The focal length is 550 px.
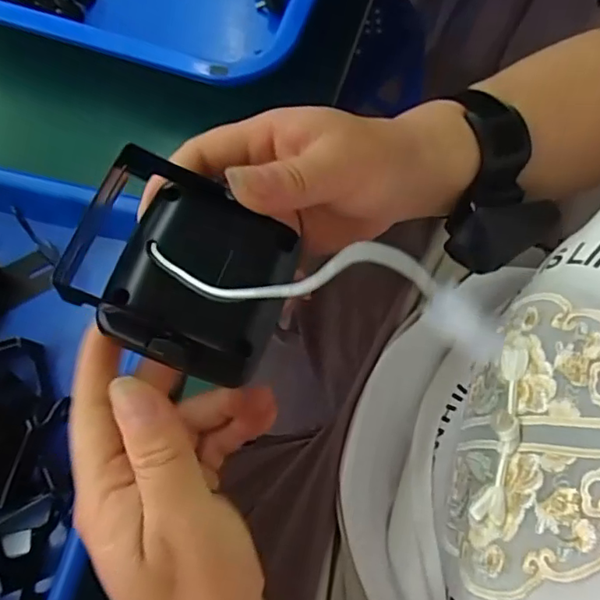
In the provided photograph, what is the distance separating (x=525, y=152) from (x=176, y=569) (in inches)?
10.13

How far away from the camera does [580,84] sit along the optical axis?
311mm

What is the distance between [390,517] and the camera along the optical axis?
0.371 metres

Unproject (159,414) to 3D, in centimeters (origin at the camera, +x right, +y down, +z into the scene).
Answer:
(-4.9, 4.0, 19.1)

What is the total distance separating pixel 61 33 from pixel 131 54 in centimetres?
4.5

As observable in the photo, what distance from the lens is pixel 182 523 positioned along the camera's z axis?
0.184 metres

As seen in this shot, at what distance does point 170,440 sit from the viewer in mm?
191

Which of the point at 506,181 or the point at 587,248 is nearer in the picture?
the point at 587,248

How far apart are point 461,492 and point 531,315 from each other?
90 mm

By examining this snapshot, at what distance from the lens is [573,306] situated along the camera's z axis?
24.0 centimetres

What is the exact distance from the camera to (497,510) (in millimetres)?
225

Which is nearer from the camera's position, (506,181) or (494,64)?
(506,181)

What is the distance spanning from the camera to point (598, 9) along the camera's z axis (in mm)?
1031

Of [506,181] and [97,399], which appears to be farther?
[506,181]

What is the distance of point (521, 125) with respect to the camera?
0.293 metres

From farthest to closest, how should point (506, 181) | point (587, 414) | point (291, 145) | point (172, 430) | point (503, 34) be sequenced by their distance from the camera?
point (503, 34) > point (506, 181) > point (291, 145) > point (587, 414) > point (172, 430)

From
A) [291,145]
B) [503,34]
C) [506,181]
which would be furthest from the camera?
[503,34]

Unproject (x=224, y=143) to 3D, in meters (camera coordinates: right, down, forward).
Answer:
(-0.033, -0.069, 0.242)

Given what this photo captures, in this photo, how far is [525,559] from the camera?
209 mm

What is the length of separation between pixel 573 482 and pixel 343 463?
0.250 m

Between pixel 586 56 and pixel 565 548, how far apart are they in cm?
26.8

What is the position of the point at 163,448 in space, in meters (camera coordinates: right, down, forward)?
(-0.047, 0.051, 0.189)

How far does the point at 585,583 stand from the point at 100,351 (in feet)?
0.641
